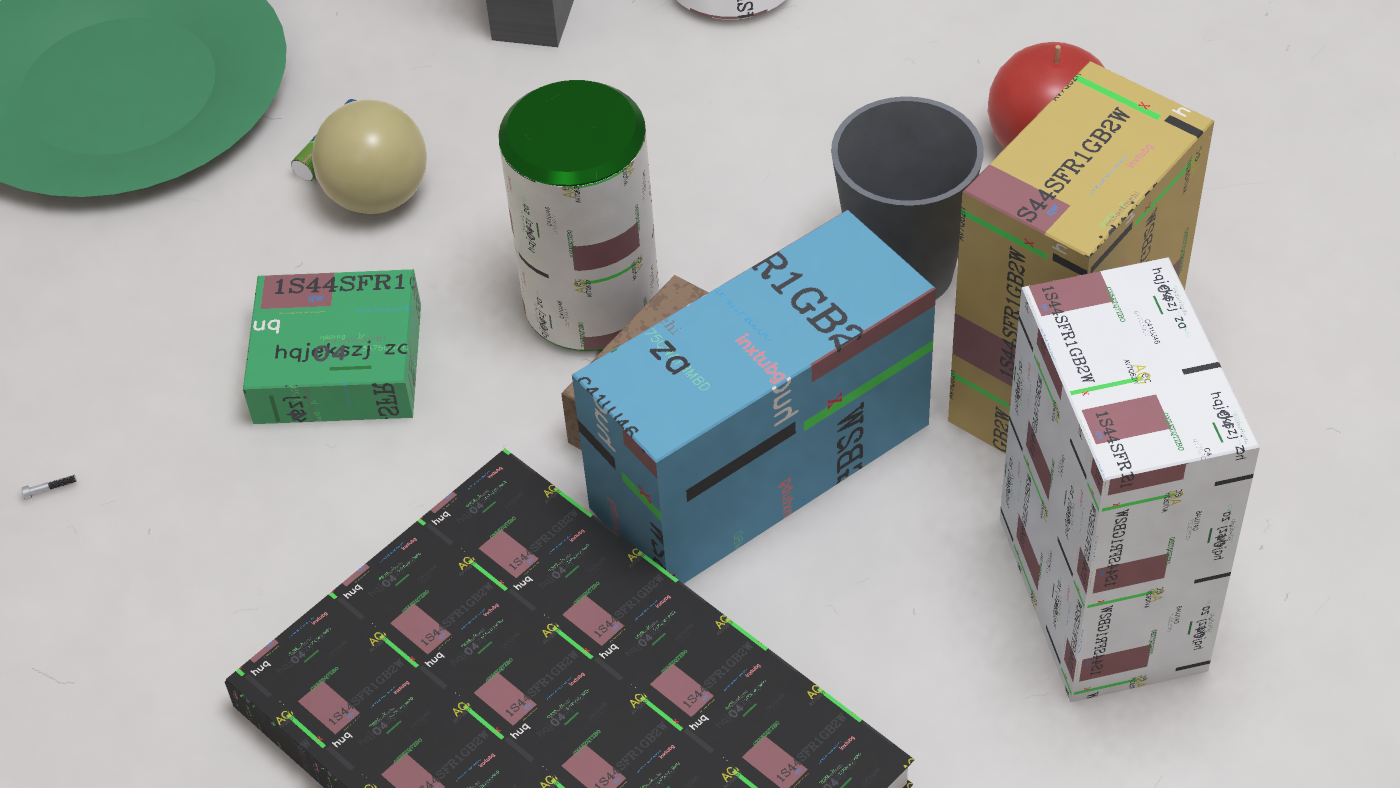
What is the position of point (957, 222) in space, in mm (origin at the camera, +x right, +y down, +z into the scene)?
(119, -79, 1109)

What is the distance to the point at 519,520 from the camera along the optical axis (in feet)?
3.469

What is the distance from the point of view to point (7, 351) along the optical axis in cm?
115.9

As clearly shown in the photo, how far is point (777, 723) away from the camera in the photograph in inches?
38.86

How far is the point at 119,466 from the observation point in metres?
1.112

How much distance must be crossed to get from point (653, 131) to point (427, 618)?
0.325m

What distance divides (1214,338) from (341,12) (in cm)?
50.4

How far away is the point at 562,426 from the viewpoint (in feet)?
3.662

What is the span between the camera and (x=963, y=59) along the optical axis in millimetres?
1259

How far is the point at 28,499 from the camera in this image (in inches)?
43.40

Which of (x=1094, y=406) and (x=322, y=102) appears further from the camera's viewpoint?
(x=322, y=102)

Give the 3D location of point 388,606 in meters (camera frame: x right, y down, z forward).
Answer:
(-0.134, 0.092, 1.032)

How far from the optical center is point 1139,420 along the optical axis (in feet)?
2.968

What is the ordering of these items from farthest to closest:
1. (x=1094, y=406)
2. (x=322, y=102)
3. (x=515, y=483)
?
1. (x=322, y=102)
2. (x=515, y=483)
3. (x=1094, y=406)

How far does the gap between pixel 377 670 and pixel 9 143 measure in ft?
1.307

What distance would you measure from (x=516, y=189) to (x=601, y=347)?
0.103 m

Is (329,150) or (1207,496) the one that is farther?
(329,150)
